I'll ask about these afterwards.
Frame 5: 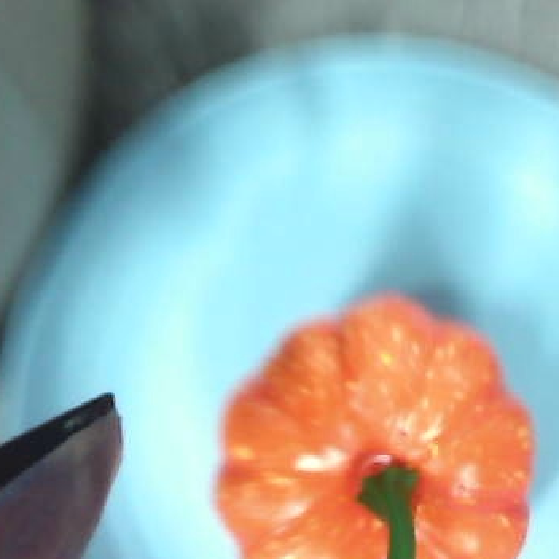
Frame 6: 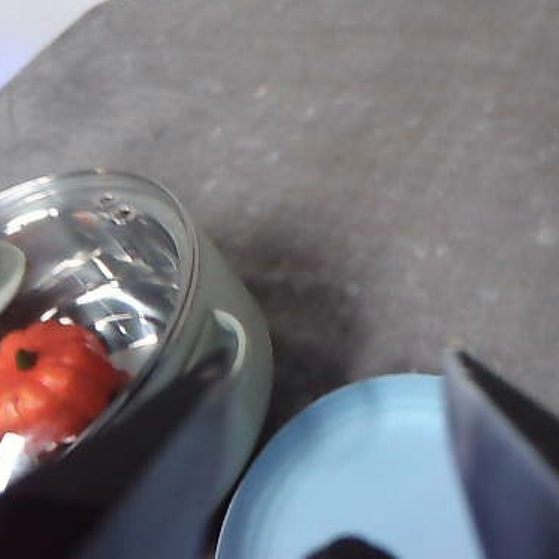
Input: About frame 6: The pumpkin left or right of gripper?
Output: Left
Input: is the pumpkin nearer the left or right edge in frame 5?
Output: Right
